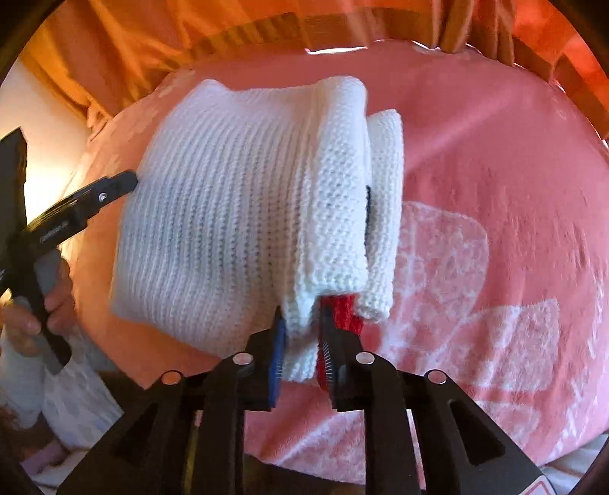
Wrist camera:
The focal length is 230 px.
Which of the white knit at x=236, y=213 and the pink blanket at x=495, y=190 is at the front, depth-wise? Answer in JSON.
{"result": "white knit"}
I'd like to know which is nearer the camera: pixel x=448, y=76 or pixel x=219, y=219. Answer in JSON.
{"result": "pixel x=219, y=219"}
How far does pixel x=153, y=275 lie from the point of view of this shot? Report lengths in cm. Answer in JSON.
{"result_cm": 14}
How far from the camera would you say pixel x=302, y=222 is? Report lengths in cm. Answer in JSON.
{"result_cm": 11}
